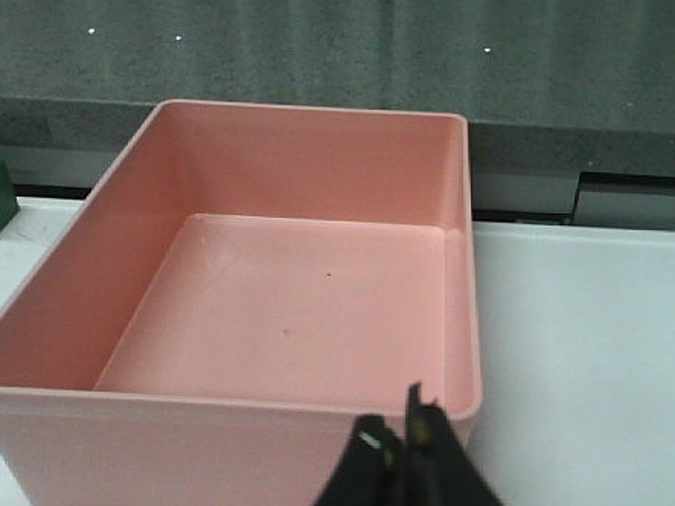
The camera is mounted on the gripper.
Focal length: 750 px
Is the distance from the camera to the spot at column 406, row 457 smaller than the distance from the camera to the spot at column 465, row 35? Format: JSON
=> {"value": true}
At what distance from the camera does the spot at column 218, row 133 appear? Give it in m. Format: JSON
=> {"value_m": 0.600}
Between the spot at column 430, row 351 and the spot at column 406, row 457, what's the distance? Give it in m. Format: JSON
=> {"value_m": 0.412}
Say whether the spot at column 430, row 351 is located less than 0.3 meters from the camera that shot this. Format: JSON
=> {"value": false}
